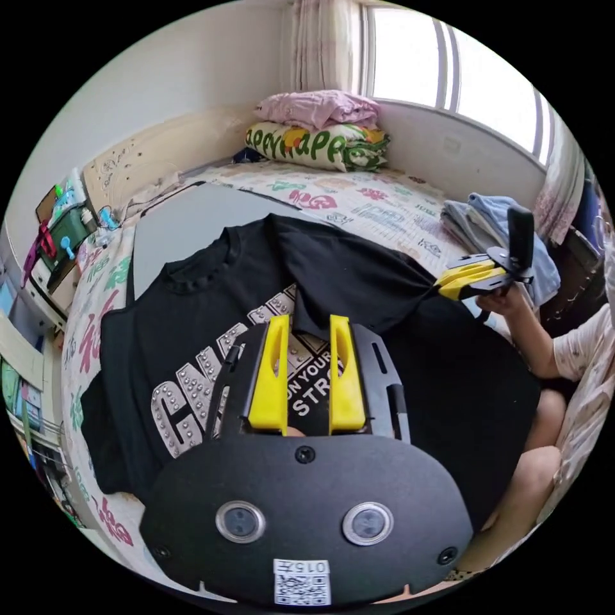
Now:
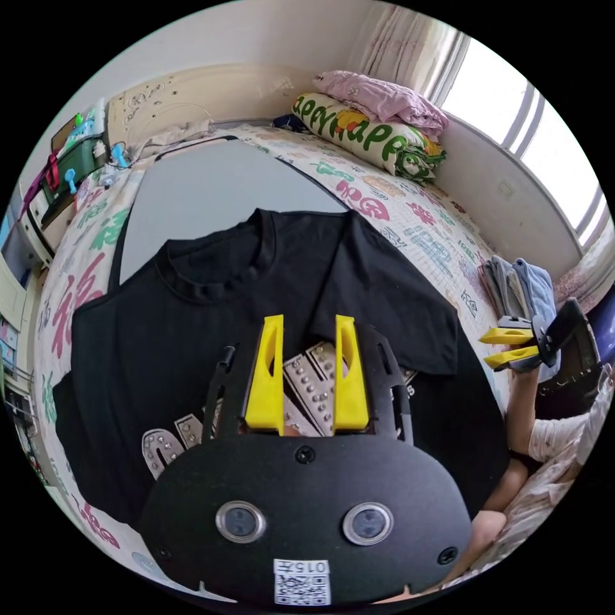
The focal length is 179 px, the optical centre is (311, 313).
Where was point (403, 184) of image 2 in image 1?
[356, 176]
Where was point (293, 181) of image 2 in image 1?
[252, 202]
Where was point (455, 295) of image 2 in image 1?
[410, 244]
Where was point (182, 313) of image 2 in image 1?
[181, 302]
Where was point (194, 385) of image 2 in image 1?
[189, 341]
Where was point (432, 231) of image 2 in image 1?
[382, 204]
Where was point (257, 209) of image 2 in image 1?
[224, 228]
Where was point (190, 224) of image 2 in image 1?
[180, 251]
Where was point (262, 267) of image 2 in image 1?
[231, 261]
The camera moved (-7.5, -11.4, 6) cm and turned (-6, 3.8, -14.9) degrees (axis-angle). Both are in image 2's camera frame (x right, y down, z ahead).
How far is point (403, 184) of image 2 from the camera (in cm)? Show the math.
Same point in image 1: (356, 176)
Lens distortion: too large to triangulate
Depth ≈ 74.0 cm
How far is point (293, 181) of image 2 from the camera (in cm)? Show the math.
Same point in image 1: (252, 202)
Lens distortion: too large to triangulate
Depth ≈ 41.2 cm
